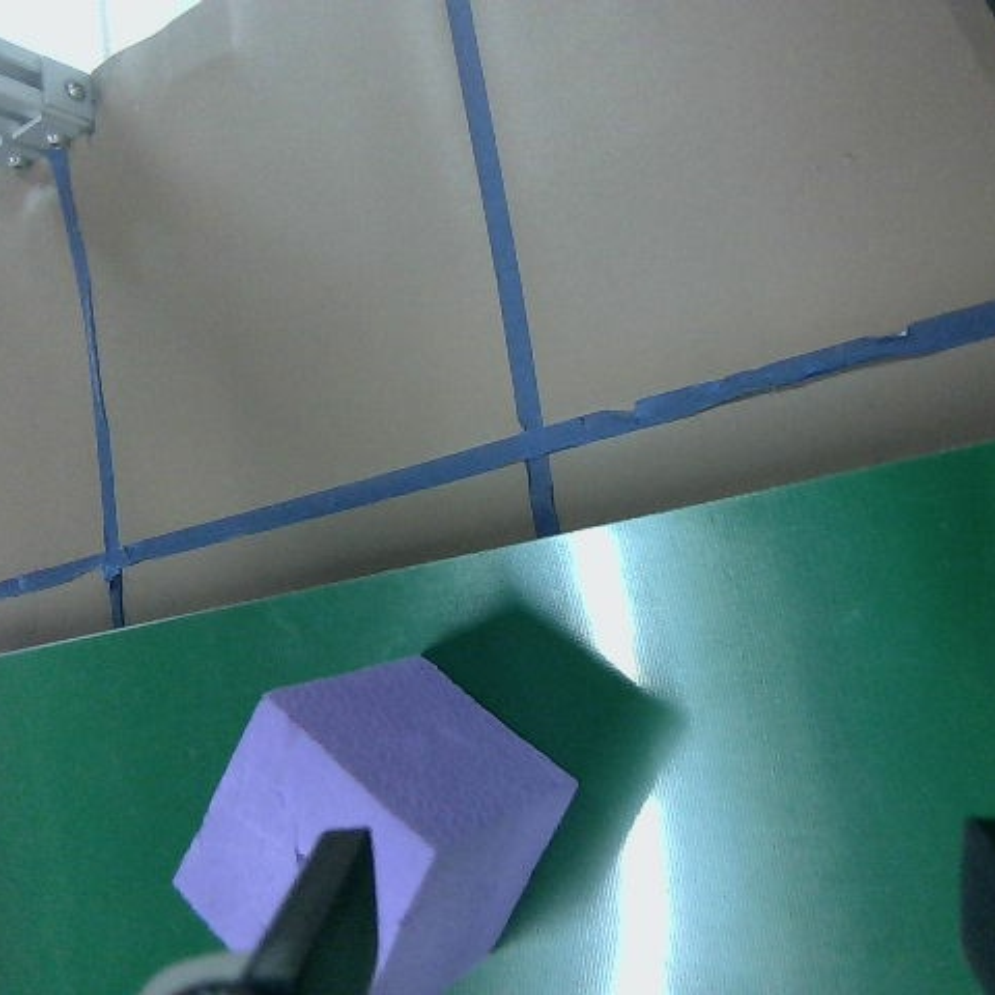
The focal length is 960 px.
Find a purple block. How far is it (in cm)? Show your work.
Location: (382, 747)
Endpoints: (234, 757), (516, 898)
Span in pixels = √((516 - 234)² + (898 - 757)²) = 315 px
Physical span ≈ 8.2 cm
Depth = focal length · physical span / span in pixels = 960 · 8.2 / 315 = 25.0 cm
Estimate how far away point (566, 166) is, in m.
0.341
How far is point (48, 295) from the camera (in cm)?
49.3
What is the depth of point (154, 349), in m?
0.451
